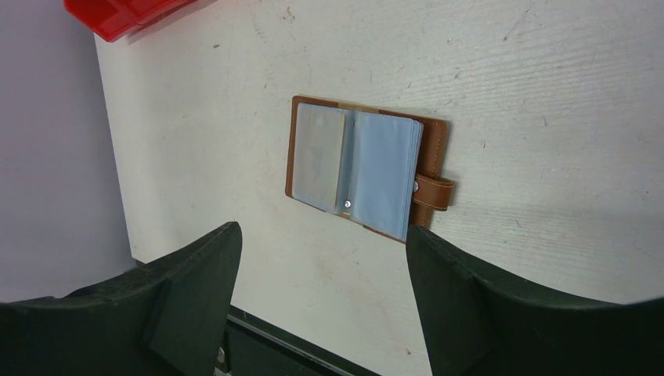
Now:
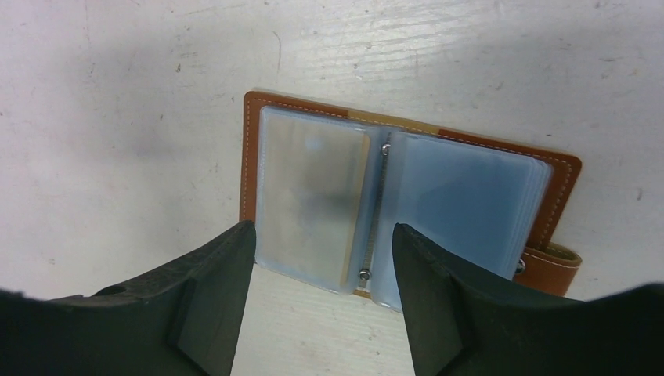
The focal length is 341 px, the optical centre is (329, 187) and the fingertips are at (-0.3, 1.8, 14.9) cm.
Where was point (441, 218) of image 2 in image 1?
[377, 160]
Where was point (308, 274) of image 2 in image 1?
[317, 200]
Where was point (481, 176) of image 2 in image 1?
[392, 133]
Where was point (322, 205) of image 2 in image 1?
[324, 157]
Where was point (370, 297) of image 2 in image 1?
[350, 218]
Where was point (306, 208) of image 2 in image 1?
[316, 159]
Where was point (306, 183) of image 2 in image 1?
[316, 144]
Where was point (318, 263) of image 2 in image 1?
[322, 193]
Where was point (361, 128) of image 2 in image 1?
[342, 111]
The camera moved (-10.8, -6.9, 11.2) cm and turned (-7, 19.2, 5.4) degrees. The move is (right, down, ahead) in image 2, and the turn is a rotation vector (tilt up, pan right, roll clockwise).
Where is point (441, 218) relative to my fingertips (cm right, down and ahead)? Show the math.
Same point in image 1: (377, 160)
Lens distortion: small
Corrected for the turn = (377, 160) rotated by (7, -19.2, -5.4) degrees = (256, 118)
Shift in x = 256 - 441 = -185 px
Pixels from centre = 256 - 329 = -73 px
Depth = (focal length * move right - pixels from centre * move ahead) / shift = (341 * (-10.8) - (-73) * 11.2) / (-185) = (-3682.8 - (-817.6)) / (-185) = -2865.2 / (-185) = 15.5 cm
Right of the camera = (x - centre x) * depth / focal length = (441 - 329) * 15.5 / 341 = 5.1 cm
Down from the camera = (y - centre y) * depth / focal length = (218 - 187) * 15.5 / 341 = 1.4 cm
Offset = (right, down, depth) - fingertips = (5.1, 1.4, 15.5) - (-0.3, 1.8, 14.9) = (5.4, -0.4, 0.6) cm
Would closing now pinch that exact spot? no
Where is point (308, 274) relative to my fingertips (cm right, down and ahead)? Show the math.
Same point in image 1: (317, 200)
Lens distortion: small
Corrected for the turn = (317, 200) rotated by (7, -19.2, -5.4) degrees = (196, 164)
Shift in x = 196 - 308 = -112 px
Pixels from centre = 196 - 329 = -133 px
Depth = (focal length * move right - pixels from centre * move ahead) / shift = (341 * (-10.8) - (-133) * 11.2) / (-112) = (-3682.8 - (-1489.6)) / (-112) = -2193.2 / (-112) = 19.6 cm
Right of the camera = (x - centre x) * depth / focal length = (308 - 329) * 19.6 / 341 = -1.2 cm
Down from the camera = (y - centre y) * depth / focal length = (274 - 187) * 19.6 / 341 = 5.0 cm
Offset = (right, down, depth) - fingertips = (-1.2, 5.0, 19.6) - (-0.3, 1.8, 14.9) = (-0.9, 3.2, 4.7) cm
Would closing now pinch that exact spot? no
